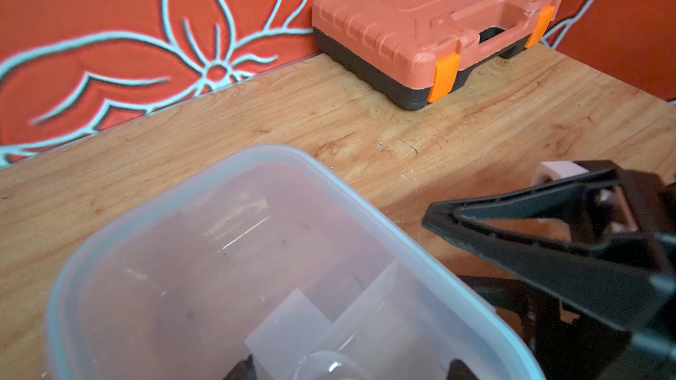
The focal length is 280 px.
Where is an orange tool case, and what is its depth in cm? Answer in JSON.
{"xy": [410, 35], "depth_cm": 27.2}
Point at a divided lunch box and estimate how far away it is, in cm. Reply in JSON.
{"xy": [257, 263], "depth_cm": 19.9}
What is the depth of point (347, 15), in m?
0.299
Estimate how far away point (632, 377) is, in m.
0.097
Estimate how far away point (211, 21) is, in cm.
30.3
